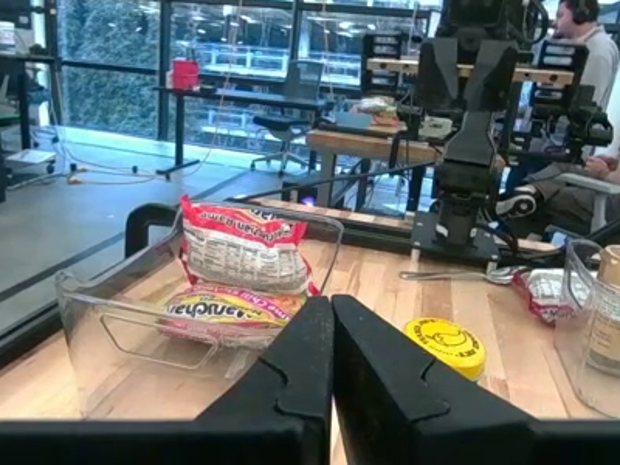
Operator: What distance is the red ramen packet located at (242,264) from the camera at (mm)?
Robot: 457 millimeters.
Operator: I want to know how far the red ramen packet located at (242,264) is from point (64,10). In mm, please.
Robot: 5500 millimeters.
Operator: For the log: distance between point (98,346) and point (213,230) (mm)?
Robot: 162 millimeters.
